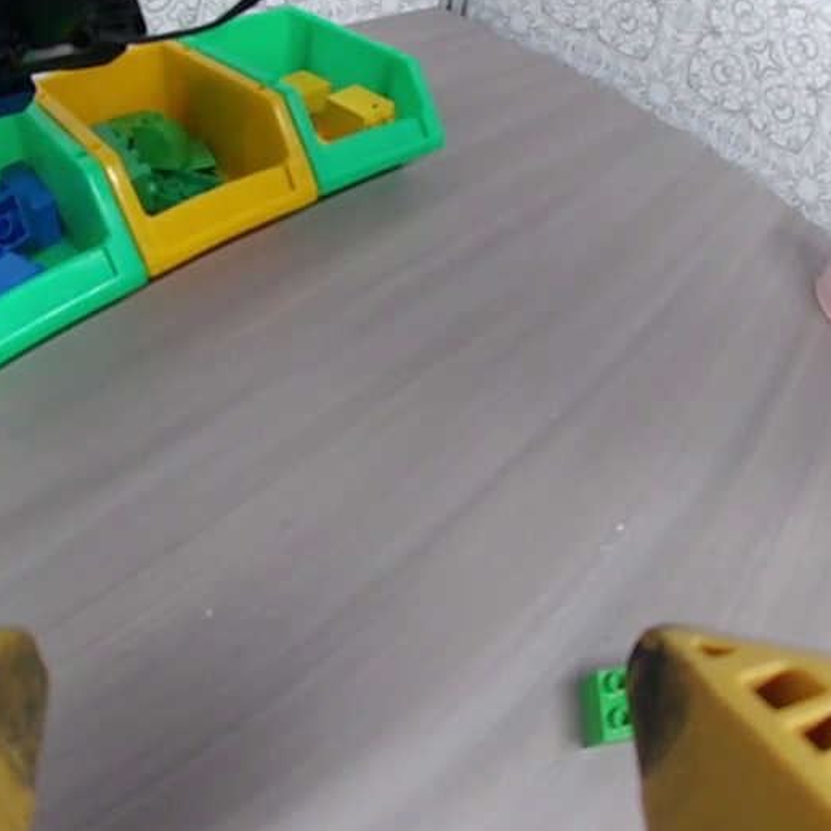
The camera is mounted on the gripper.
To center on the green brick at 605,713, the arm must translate right.
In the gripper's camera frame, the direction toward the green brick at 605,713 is down.
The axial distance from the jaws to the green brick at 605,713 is 69 millimeters.
